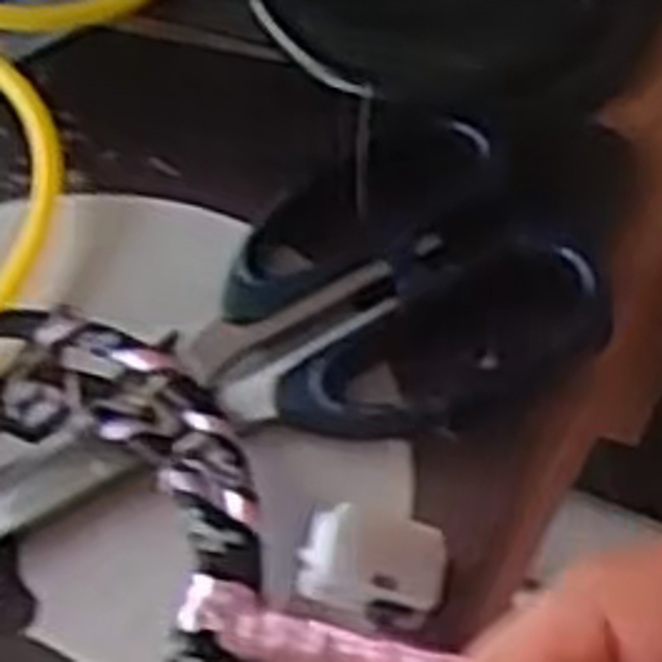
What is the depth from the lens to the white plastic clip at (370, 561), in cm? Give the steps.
Edge pixels: (299, 550), (445, 583)
True size across the line of sight ≈ 3.0 cm
Size in pixels = √((445 - 299)² + (583 - 550)²) = 150 px
Focal length ≈ 1640 px
Depth = focal length × true size / size in pixels = 1640 × 3.0 / 150 = 32.8 cm
